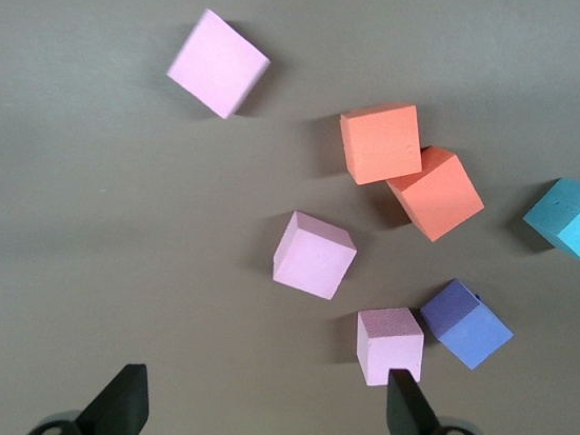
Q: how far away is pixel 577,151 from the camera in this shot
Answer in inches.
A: 17.2 in
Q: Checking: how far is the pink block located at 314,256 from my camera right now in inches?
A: 15.6 in
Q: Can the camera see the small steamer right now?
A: No
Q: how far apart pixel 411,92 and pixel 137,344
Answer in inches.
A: 16.6 in
